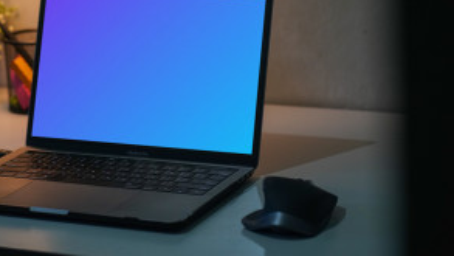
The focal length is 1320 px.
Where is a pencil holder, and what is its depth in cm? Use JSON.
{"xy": [19, 69], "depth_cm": 175.0}
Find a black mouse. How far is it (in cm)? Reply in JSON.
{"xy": [292, 208], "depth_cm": 130.2}
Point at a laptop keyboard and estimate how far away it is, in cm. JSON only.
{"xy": [115, 172], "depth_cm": 146.6}
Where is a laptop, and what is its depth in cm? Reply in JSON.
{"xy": [135, 106], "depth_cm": 154.9}
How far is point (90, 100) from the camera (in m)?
1.570
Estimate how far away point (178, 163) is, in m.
1.496
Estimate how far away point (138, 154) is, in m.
1.527
